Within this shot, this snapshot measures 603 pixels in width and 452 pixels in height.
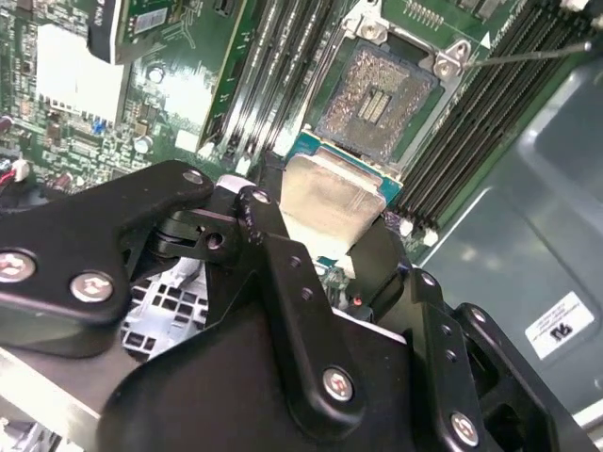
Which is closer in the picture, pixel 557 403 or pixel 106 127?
pixel 557 403

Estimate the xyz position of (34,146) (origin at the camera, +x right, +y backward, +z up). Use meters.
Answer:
(-0.172, -0.240, 0.051)

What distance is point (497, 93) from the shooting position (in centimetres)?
21.3

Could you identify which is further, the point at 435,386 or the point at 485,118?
the point at 485,118

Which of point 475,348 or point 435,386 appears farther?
point 475,348

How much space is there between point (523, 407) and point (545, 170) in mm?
160

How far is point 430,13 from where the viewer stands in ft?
0.63

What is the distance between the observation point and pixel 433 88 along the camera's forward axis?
212 mm

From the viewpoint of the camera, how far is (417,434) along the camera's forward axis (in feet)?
0.22

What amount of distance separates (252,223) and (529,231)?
16.9 cm

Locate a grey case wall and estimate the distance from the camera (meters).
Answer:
[529, 217], 0.202 meters

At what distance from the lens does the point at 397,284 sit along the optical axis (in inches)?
4.77

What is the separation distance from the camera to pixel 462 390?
76 millimetres

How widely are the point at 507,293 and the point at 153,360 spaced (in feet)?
0.63

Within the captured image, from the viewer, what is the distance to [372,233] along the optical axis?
5.84 inches

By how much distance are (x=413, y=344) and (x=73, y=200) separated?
82 millimetres

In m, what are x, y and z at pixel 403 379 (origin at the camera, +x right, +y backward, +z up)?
(0.022, -0.080, -0.033)

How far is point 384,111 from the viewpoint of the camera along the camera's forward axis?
217 millimetres
